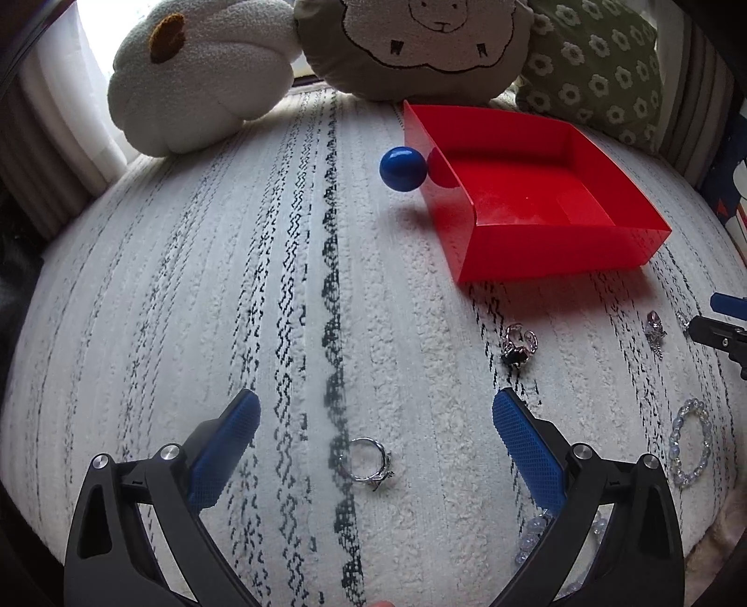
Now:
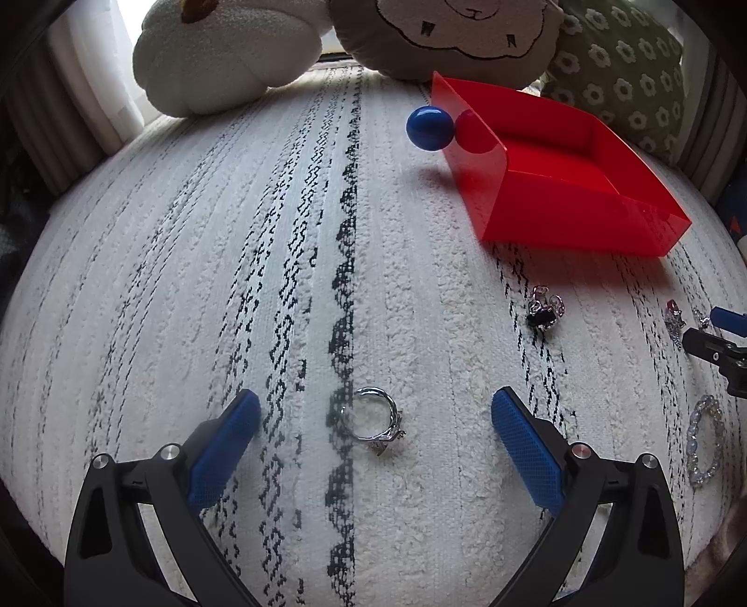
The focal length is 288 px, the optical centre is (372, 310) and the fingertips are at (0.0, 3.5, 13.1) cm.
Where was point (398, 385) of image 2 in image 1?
[386, 430]
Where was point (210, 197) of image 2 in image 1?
[200, 251]
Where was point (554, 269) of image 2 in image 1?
[530, 303]
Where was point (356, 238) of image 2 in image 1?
[340, 294]
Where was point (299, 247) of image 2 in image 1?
[289, 306]
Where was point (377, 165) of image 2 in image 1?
[355, 207]
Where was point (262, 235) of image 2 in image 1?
[254, 293]
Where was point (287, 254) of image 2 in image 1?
[279, 313]
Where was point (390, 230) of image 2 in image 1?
[371, 282]
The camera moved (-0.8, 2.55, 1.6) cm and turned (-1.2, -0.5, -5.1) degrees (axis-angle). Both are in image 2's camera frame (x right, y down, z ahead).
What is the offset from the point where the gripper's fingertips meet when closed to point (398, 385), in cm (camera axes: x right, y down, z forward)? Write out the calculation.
In image 1: (386, 430)
Lens distortion: too large to triangulate
Estimated depth ≈ 12.0 cm
Right of the camera = (x - centre x) * depth / focal length = (398 - 372) * 12.0 / 288 = 1.1 cm
Down from the camera = (y - centre y) * depth / focal length = (385 - 310) * 12.0 / 288 = 3.1 cm
From the fingertips = (right, down, depth) - fingertips = (1.1, 3.1, 12.0) - (0.0, 3.5, 13.1) = (1.1, -0.4, -1.1) cm
Between the fingers? yes
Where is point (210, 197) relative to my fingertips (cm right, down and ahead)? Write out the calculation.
In image 1: (200, 251)
Lens distortion: too large to triangulate
Estimated depth ≈ 19.6 cm
Right of the camera ≈ -13.3 cm
Down from the camera ≈ -9.3 cm
From the fingertips = (right, down, depth) - fingertips = (-13.3, -9.3, 19.6) - (0.0, 3.5, 13.1) = (-13.3, -12.8, 6.5) cm
Between the fingers? no
